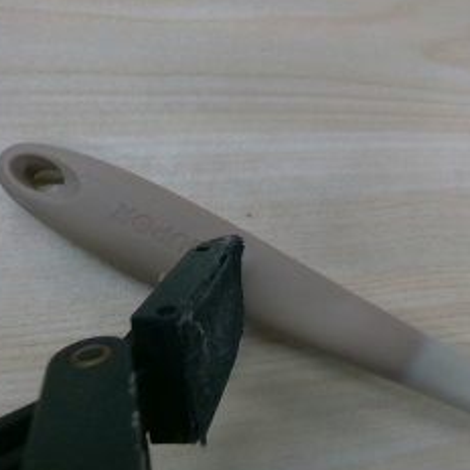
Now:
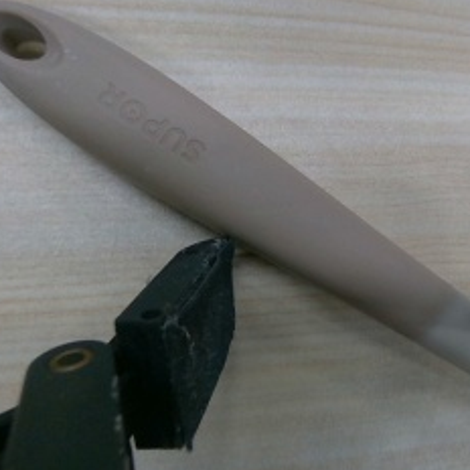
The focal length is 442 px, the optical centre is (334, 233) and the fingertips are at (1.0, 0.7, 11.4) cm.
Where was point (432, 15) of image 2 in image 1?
[400, 87]
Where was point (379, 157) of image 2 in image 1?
[366, 203]
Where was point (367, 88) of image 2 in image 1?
[352, 148]
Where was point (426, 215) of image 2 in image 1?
[408, 250]
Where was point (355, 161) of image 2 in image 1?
[347, 208]
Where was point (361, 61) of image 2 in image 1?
[346, 127]
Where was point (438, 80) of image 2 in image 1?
[409, 138]
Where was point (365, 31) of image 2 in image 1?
[347, 103]
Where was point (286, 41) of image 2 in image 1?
[284, 114]
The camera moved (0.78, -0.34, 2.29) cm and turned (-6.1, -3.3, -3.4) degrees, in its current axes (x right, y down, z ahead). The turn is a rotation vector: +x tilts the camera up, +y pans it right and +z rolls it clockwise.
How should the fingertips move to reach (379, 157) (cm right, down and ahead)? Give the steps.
Same point in image 1: (366, 203)
Lens distortion: small
With the camera's turn undone = (366, 203) rotated by (6.1, 3.3, 3.4) degrees = (395, 158)
Disparity in x = 395 - 379 = 16 px
Pixels from centre = 395 - 334 = 61 px
Depth = (focal length · move right - pixels from centre · move ahead) / disparity = (442 · 0.78 - 61 · 2.29) / 16 = (344.76 - 139.69) / 16 = 205.07 / 16 = 12.8 cm
Right of the camera = (x - centre x) · depth / focal length = (379 - 334) · 12.8 / 442 = 1.3 cm
Down from the camera = (y - centre y) · depth / focal length = (157 - 233) · 12.8 / 442 = -2.2 cm
From the fingertips = (right, down, depth) - fingertips = (1.3, -2.2, 12.8) - (1.0, 0.7, 11.4) = (0.3, -2.9, 1.4) cm
Between the fingers? no
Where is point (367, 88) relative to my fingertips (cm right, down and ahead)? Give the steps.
Same point in image 1: (352, 148)
Lens distortion: small
With the camera's turn undone = (352, 148) rotated by (6.1, 3.3, 3.4) degrees = (385, 100)
Disparity in x = 385 - 367 = 18 px
Pixels from centre = 385 - 334 = 51 px
Depth = (focal length · move right - pixels from centre · move ahead) / disparity = (442 · 0.78 - 51 · 2.29) / 18 = (344.76 - 116.79) / 18 = 227.97 / 18 = 12.7 cm
Right of the camera = (x - centre x) · depth / focal length = (367 - 334) · 12.7 / 442 = 0.9 cm
Down from the camera = (y - centre y) · depth / focal length = (88 - 233) · 12.7 / 442 = -4.2 cm
From the fingertips = (right, down, depth) - fingertips = (0.9, -4.2, 12.7) - (1.0, 0.7, 11.4) = (-0.1, -4.9, 1.3) cm
Between the fingers? no
